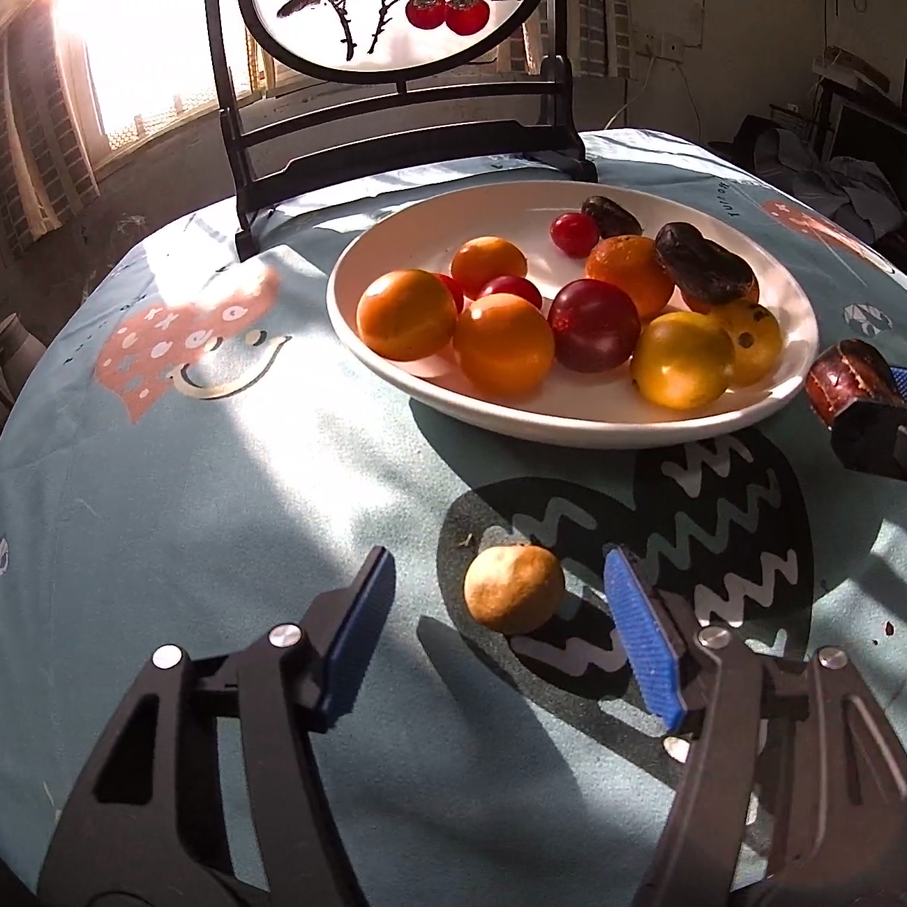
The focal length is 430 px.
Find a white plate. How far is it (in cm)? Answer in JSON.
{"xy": [594, 401], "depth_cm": 16.8}
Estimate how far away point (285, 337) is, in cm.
21.7
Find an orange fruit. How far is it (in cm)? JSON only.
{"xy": [407, 313], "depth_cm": 14.6}
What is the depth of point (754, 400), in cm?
14.9
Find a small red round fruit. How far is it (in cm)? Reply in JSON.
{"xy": [574, 234], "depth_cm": 24.1}
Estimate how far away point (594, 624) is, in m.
0.122
